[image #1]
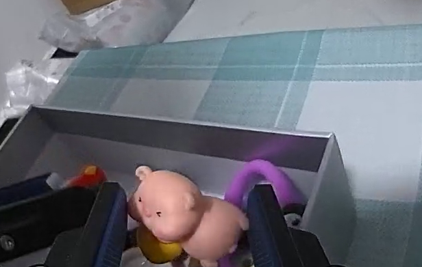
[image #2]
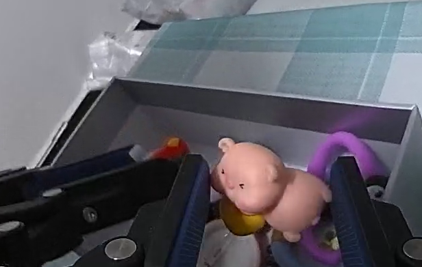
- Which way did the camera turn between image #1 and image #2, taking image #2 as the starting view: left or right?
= right
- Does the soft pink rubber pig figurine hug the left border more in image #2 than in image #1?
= no
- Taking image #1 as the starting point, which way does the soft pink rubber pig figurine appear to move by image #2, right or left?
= right
